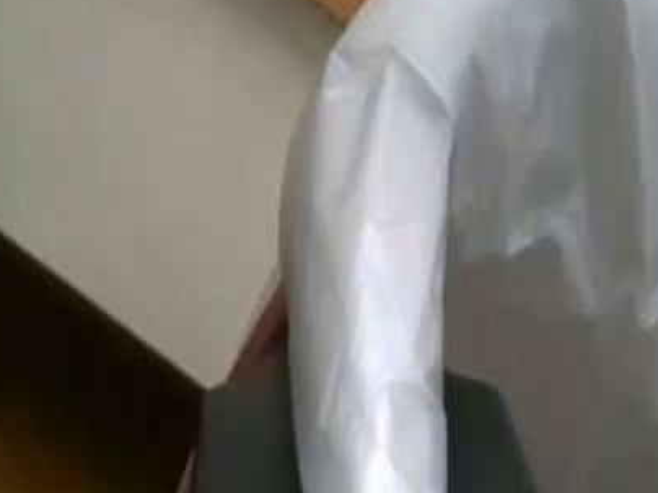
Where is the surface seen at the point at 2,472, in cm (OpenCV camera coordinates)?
(-23.9, 12.3, 55.4)

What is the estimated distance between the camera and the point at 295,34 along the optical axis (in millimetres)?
318

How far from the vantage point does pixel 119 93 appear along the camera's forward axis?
0.338 metres

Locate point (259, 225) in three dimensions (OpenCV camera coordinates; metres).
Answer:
(-0.031, -0.007, 0.348)

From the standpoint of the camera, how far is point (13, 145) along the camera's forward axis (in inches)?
13.96

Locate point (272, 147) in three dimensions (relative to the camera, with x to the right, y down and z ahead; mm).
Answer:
(-24, -30, 335)

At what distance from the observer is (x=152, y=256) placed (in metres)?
0.361

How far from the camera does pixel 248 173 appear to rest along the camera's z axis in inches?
13.40

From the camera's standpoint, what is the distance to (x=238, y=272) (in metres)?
0.357

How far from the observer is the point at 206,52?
1.069 ft

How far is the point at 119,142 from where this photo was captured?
34.5cm

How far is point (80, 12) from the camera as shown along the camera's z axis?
329mm
